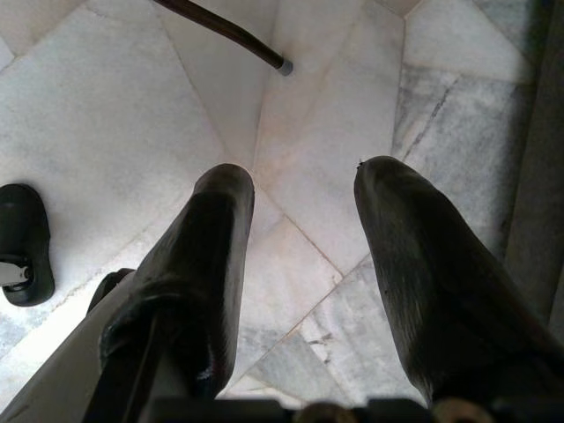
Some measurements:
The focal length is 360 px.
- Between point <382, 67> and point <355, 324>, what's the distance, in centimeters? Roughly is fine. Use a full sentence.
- The 3D distance between point <382, 67> and point <355, 324> comes to 49 cm.
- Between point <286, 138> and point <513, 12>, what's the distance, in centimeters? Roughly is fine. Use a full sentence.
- The 3D distance between point <286, 138> and point <513, 12> comes to 49 cm.
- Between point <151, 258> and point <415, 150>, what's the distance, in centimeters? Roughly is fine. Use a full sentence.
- The 3D distance between point <151, 258> and point <415, 150> comes to 66 cm.
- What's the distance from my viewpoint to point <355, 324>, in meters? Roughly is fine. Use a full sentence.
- From where the picture was taken, point <355, 324> is about 0.69 m away.
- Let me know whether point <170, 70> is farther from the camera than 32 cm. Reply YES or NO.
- YES
